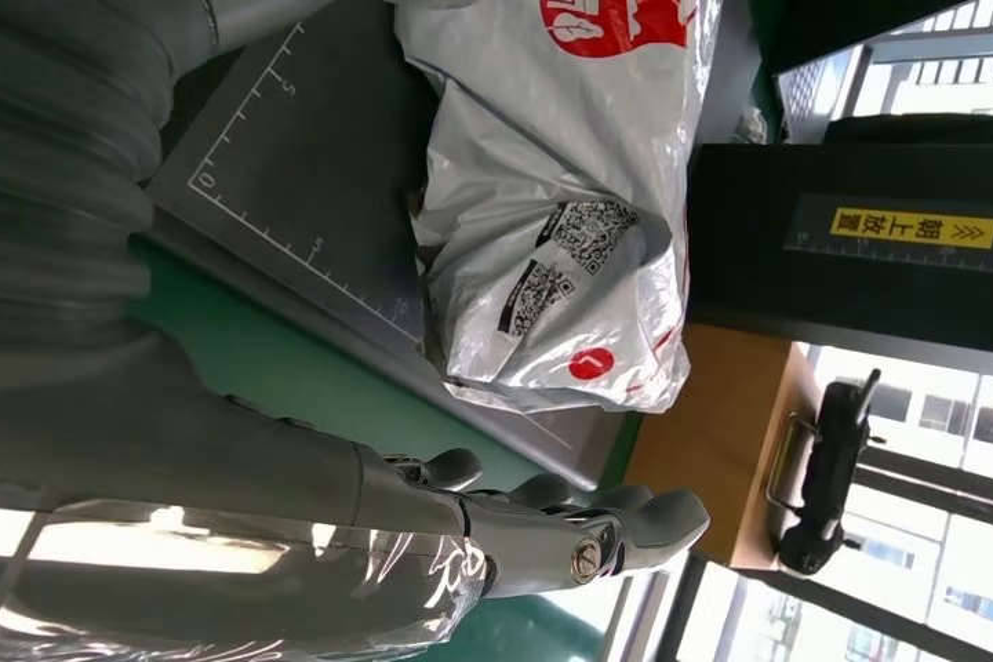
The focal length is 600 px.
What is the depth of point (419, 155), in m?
0.233
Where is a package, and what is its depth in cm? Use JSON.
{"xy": [567, 76], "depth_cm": 20.0}
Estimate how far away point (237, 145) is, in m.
0.178
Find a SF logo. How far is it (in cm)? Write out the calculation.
Location: (599, 28)
Endpoints: (546, 28), (686, 28)
Apparent size = 686 - 546 = 140 px
Physical size: about 4.8 cm
Depth = focal length * physical size / apparent size = 600 * 4.8 / 140 = 20.6 cm
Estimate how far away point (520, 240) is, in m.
0.212
